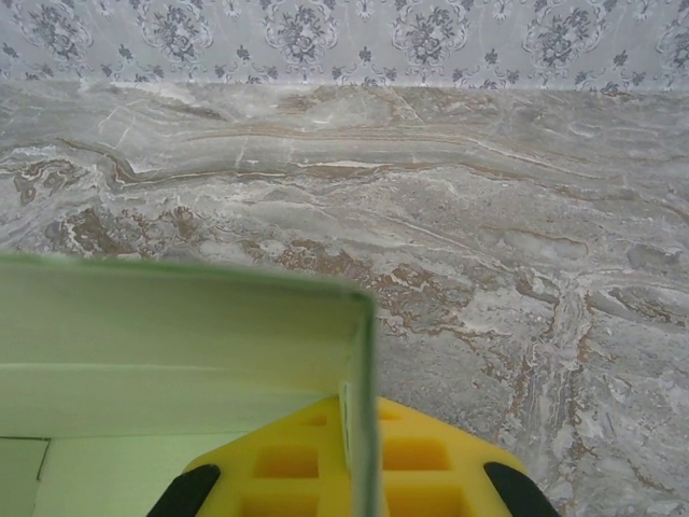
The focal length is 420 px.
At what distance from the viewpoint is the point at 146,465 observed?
168mm

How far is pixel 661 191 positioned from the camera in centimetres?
30.0

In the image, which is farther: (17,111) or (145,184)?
(17,111)

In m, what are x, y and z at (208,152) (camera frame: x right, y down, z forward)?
(-0.110, -0.085, 0.335)

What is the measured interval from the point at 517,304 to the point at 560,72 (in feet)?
0.867

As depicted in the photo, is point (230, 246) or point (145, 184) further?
point (145, 184)

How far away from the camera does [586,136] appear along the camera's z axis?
33.8cm

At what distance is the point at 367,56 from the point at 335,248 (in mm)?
217

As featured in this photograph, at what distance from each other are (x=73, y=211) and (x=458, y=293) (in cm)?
27.3

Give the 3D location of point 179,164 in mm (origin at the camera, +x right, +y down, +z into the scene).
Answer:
(-130, -74, 328)

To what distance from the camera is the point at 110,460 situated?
16.9 cm

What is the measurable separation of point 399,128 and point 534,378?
220 mm

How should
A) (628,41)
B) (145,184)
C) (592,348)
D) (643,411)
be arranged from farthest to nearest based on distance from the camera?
1. (628,41)
2. (145,184)
3. (592,348)
4. (643,411)

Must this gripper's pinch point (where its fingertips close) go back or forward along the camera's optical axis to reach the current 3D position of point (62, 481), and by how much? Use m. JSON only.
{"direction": "forward", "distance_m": 0.072}

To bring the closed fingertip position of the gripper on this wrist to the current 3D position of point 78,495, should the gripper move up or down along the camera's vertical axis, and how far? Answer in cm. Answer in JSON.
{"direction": "down", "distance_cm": 5.8}

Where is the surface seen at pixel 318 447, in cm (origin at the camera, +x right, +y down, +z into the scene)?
(-0.5, 3.2, 7.1)

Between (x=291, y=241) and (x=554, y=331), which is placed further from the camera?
(x=291, y=241)

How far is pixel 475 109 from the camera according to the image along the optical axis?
36.2 centimetres

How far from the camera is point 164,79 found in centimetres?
42.2

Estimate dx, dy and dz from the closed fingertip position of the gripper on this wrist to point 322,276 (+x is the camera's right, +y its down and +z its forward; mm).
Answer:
(-16, -25, 169)

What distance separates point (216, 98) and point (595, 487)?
389 millimetres

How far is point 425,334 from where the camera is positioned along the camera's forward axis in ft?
0.779

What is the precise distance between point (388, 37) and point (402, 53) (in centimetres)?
2.0

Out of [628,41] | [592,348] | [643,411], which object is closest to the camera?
[643,411]

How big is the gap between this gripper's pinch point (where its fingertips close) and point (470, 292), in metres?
0.177

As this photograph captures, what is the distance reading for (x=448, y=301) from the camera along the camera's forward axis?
0.821 ft

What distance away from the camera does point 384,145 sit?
0.335m
